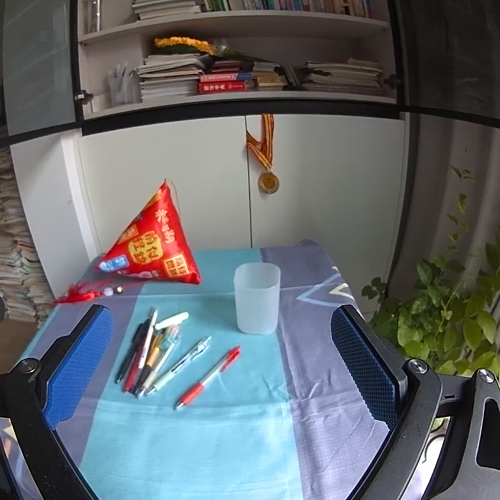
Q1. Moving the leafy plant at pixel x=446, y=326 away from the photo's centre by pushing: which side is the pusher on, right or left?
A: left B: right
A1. A: left

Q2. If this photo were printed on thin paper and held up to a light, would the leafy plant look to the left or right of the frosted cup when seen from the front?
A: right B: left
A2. A: right

